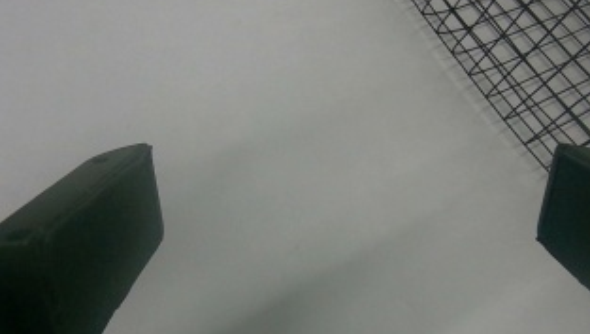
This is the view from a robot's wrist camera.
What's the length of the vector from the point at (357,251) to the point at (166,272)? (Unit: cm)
6.8 cm
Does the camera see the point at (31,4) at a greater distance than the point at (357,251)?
Yes
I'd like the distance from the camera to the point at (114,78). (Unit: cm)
17.7 cm
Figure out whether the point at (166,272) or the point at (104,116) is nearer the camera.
The point at (166,272)
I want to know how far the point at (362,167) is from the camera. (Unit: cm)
16.8 cm
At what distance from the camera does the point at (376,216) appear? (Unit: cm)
15.9 cm
